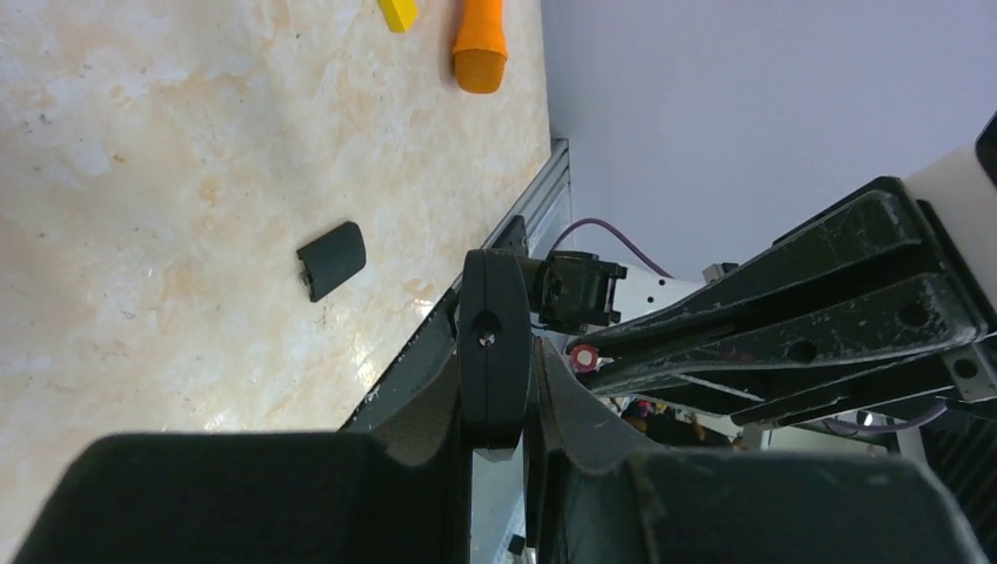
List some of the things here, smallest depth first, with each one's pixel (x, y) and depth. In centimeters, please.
- black plastic part: [495, 334], 9.4 cm
- black plastic part: [330, 260], 34.8 cm
- orange plastic object: [480, 54], 44.5 cm

